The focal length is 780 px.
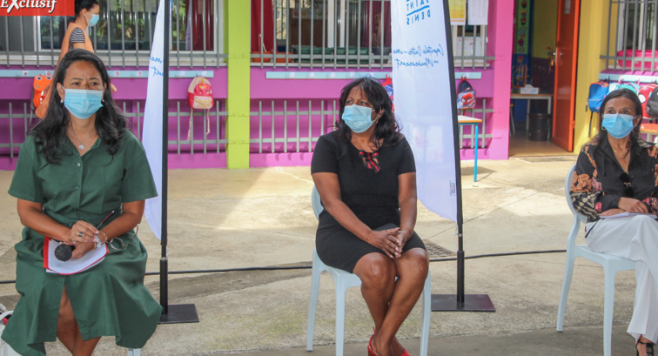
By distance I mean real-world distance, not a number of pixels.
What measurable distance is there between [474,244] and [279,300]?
1825 millimetres

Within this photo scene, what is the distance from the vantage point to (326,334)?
3643 millimetres

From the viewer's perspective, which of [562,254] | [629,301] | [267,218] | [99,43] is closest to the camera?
[629,301]

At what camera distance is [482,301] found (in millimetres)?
4059

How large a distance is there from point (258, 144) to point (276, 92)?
607mm

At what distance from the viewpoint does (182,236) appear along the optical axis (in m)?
5.46

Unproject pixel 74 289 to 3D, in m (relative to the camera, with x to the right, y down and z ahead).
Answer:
(-0.87, 0.38, 2.69)

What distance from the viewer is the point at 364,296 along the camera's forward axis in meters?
3.11

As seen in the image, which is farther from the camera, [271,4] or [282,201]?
[271,4]

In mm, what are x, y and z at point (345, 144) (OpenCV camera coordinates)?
(70, -143, 3379)

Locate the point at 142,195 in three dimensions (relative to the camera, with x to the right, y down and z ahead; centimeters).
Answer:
(-69, 6, 291)

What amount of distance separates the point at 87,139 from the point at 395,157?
1.27m

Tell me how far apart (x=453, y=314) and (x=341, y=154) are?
1118 mm

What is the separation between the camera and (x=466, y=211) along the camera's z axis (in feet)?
21.0

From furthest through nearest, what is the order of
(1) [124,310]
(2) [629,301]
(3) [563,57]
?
1. (3) [563,57]
2. (2) [629,301]
3. (1) [124,310]

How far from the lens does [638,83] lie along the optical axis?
27.5 ft

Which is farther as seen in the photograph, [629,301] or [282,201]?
[282,201]

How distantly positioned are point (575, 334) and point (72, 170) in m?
2.37

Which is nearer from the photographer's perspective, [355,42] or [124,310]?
[124,310]

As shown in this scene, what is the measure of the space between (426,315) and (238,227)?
2784 millimetres

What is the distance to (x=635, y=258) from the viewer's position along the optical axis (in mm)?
3329

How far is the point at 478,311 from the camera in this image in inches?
155

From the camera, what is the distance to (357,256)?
3115 millimetres
